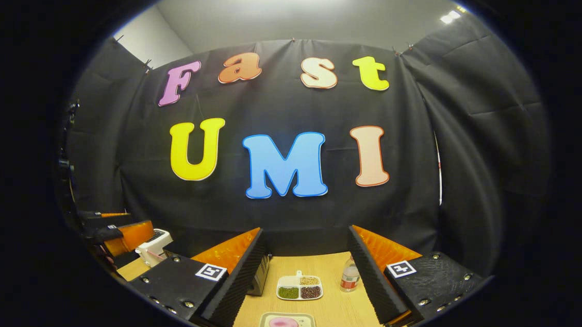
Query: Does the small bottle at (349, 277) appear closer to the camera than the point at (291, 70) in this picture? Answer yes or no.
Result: yes
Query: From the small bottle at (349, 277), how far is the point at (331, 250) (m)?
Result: 0.35 meters
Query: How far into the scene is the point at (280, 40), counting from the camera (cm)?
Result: 83 centimeters
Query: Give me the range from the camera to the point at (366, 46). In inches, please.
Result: 35 inches
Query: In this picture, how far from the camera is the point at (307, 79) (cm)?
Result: 80 centimeters
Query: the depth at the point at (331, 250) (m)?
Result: 0.70 meters
